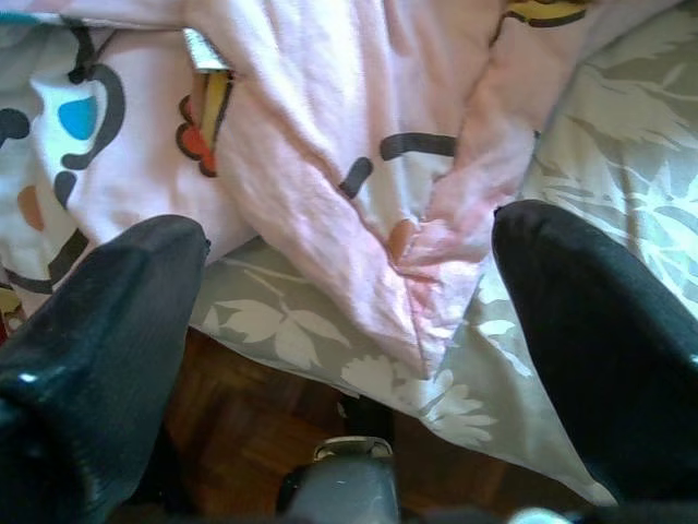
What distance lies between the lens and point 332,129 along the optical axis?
0.23 m

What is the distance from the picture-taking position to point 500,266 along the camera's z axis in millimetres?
101

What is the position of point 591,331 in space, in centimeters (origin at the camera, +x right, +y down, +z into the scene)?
(3.9, 1.1, 6.8)

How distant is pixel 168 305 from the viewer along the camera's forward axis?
7.9cm

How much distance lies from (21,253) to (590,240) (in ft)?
1.04

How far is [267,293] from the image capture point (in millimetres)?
287

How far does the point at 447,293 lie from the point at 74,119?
23.7 centimetres

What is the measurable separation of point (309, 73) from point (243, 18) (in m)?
0.04

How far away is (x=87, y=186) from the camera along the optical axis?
24.5 centimetres

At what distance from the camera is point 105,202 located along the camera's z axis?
0.24 m

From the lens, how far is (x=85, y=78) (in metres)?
0.25

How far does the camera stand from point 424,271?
0.803 feet

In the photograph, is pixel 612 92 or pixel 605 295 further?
pixel 612 92

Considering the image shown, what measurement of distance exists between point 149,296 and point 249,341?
0.25 meters

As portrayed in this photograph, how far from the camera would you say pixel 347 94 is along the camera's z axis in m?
0.23

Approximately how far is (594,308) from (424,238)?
177 millimetres

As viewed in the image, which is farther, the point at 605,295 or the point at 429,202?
the point at 429,202

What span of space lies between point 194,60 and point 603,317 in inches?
8.40

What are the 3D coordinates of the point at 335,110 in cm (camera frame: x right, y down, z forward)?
(-0.4, -7.7, 22.6)

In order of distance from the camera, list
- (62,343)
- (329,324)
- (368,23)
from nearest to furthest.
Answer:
(62,343) < (368,23) < (329,324)

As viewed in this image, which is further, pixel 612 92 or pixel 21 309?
pixel 21 309

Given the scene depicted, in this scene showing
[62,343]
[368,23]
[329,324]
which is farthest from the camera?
[329,324]

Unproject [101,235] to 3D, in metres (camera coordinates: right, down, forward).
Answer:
(-0.135, -0.013, 0.244)
